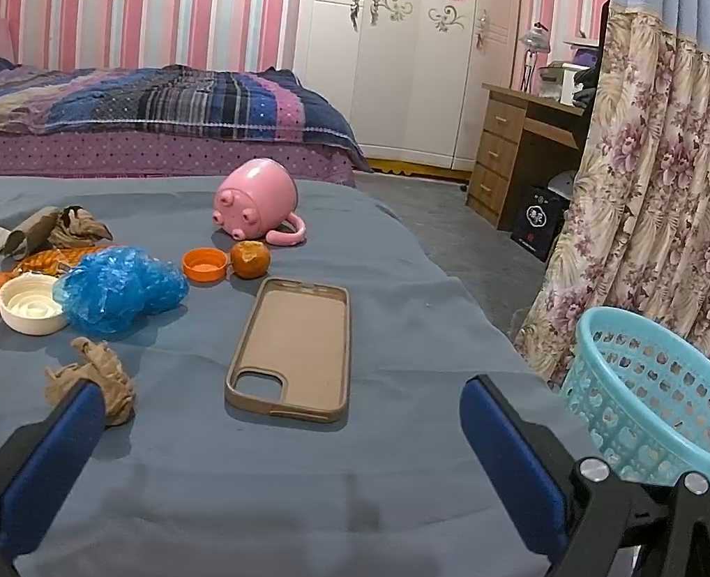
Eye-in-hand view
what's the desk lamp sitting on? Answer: the wooden desk
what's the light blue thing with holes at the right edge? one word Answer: basket
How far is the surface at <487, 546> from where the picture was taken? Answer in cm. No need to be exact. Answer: 19 centimeters
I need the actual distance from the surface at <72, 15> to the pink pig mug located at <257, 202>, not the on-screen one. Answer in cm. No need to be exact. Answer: 327 centimeters
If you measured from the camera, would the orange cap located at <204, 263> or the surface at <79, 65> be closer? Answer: the orange cap located at <204, 263>
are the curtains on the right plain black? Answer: no, they're cream with a floral print
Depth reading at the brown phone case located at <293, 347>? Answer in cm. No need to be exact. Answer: 30 centimeters
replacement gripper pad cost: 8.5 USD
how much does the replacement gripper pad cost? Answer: 8.5 USD
